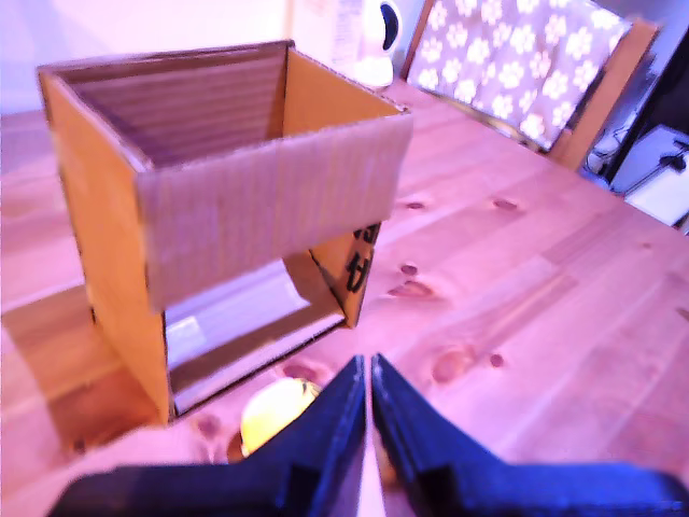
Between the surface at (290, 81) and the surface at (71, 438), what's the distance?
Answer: around 0.250 meters
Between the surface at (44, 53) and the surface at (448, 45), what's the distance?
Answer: around 0.523 meters
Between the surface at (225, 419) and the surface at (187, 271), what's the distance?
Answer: around 0.120 meters
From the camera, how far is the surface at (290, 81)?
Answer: around 0.318 meters
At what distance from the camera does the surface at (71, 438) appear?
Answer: around 0.273 meters
